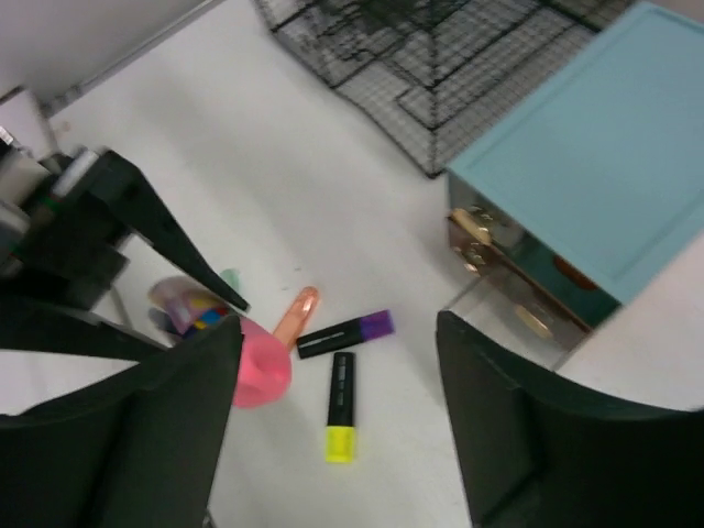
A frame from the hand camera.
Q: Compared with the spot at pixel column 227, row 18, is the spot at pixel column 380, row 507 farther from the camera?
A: Nope.
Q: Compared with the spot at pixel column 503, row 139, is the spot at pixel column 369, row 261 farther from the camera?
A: Yep.
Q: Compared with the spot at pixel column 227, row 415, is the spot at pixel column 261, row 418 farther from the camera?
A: Yep.
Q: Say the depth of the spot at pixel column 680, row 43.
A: 34.0cm.
